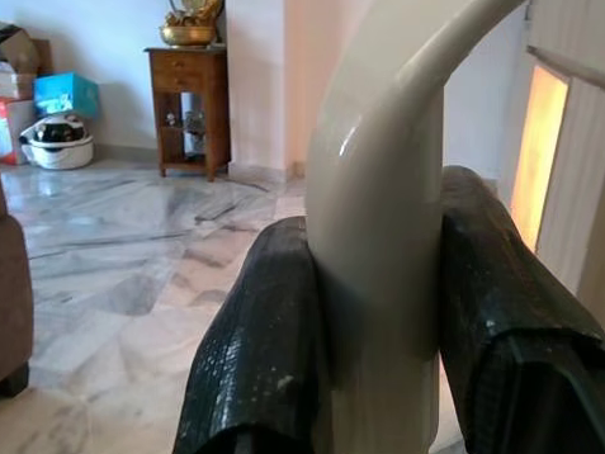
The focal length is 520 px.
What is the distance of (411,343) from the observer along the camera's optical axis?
8.0cm

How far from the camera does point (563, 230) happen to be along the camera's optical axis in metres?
0.89

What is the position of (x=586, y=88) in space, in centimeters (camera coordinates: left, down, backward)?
(-49.0, -24.0, -86.5)

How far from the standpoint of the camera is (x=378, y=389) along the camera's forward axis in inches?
3.29

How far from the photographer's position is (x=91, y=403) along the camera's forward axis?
4.036 feet

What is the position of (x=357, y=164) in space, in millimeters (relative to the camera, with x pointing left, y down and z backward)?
(-7, -8, -66)

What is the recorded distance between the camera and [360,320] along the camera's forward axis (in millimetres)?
76

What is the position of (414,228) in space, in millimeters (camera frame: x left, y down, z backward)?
(-16, 0, -71)

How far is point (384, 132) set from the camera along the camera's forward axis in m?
0.06

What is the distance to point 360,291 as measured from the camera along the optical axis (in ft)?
0.24

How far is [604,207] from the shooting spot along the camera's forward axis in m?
0.73

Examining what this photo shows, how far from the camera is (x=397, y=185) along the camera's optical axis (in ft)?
0.22

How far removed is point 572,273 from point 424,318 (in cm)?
83.2

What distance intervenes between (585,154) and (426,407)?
0.87 m
